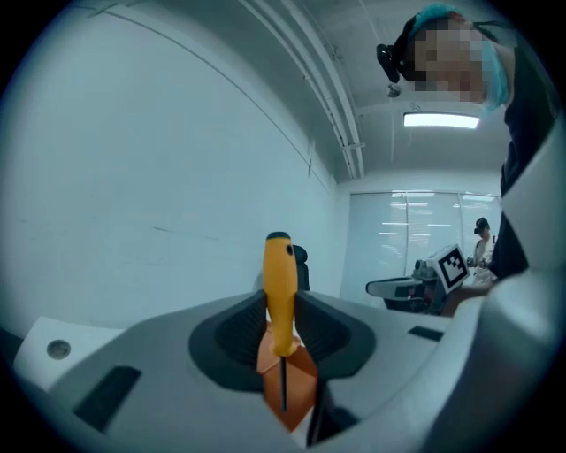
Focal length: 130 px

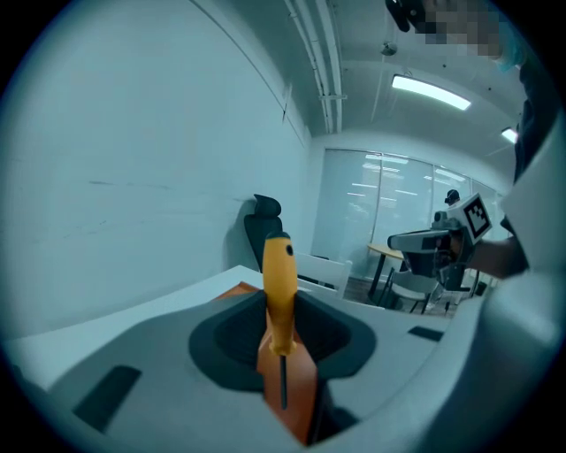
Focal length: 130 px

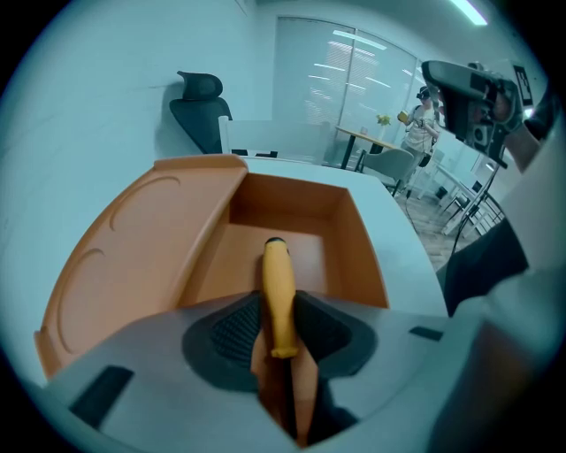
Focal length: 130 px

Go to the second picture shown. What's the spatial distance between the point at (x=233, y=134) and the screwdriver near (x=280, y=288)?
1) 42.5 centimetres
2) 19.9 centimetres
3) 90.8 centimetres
3

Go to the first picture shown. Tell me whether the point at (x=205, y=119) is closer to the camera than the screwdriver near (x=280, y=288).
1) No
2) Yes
1

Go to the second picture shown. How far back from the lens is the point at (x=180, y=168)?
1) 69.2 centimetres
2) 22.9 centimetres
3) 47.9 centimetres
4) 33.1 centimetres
3

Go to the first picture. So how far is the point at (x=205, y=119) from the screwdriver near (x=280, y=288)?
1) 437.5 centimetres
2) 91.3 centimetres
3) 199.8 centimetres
2

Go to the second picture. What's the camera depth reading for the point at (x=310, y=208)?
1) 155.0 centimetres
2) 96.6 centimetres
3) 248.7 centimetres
3

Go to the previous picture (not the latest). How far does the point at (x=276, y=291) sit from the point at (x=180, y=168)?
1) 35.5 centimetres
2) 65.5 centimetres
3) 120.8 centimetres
2

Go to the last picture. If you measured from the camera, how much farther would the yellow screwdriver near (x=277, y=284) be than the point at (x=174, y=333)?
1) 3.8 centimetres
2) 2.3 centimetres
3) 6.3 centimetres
3

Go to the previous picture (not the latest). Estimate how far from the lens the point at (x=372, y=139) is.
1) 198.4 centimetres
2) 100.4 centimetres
1

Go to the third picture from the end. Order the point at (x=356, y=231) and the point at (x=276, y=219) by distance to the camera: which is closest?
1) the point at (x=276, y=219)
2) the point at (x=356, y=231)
1

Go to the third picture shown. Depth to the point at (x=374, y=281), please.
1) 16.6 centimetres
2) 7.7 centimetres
2

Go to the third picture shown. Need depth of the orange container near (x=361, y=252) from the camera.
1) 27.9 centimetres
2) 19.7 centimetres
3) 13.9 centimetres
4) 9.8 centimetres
4

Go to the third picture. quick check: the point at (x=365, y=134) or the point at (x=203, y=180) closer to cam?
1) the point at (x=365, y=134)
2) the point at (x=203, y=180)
2

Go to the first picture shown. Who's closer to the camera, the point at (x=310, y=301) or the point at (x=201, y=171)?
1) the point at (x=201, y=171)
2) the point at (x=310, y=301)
2

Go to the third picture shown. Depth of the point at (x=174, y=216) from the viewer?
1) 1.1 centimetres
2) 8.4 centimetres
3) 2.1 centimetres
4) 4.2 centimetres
2

